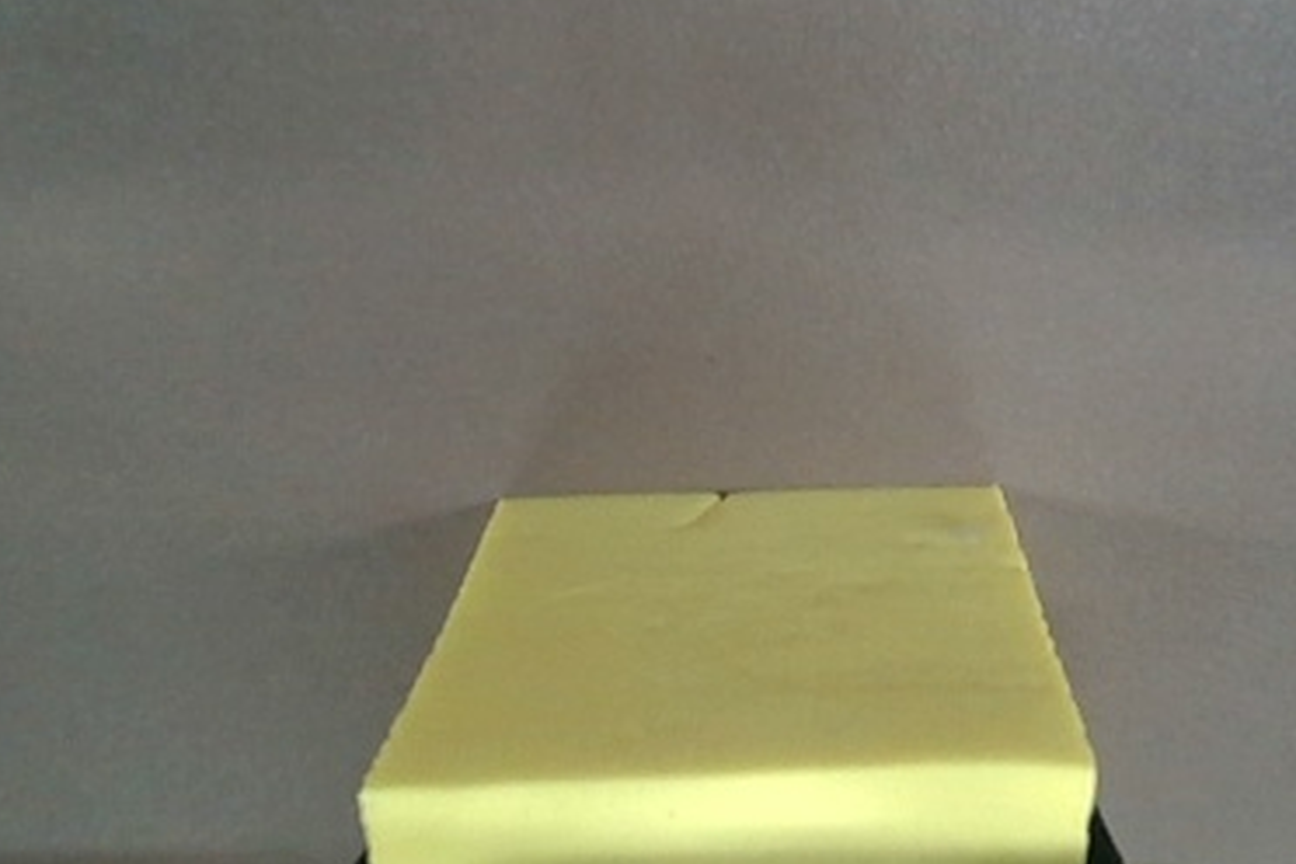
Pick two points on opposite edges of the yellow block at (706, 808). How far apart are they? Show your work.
Real size ≈ 6.0 cm
Endpoints: (364, 808), (1088, 808)
Size in the image = 1088 - 364 = 724 px
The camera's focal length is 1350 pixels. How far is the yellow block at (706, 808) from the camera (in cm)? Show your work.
Depth = focal length * real size / size in the image = 1350 * 6.0 / 724 = 11.2 cm
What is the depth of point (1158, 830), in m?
0.185
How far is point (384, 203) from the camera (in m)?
0.155
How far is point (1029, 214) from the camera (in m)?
0.159
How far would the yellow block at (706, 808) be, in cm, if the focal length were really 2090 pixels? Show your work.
Depth = focal length * real size / size in the image = 2090 * 6.0 / 724 = 17.3 cm
